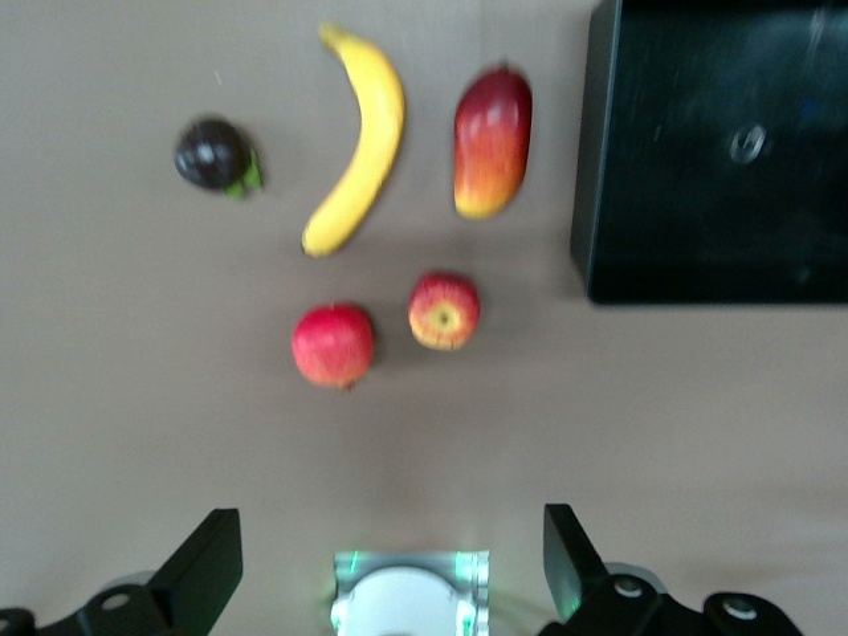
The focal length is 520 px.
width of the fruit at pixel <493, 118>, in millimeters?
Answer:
60 mm
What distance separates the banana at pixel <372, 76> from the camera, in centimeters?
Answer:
41 cm
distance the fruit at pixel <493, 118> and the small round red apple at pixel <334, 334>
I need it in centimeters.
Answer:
23 cm
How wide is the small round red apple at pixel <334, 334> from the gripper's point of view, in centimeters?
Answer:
7 cm
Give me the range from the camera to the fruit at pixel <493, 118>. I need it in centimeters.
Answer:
40 cm
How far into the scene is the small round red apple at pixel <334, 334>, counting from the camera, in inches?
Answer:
18 in
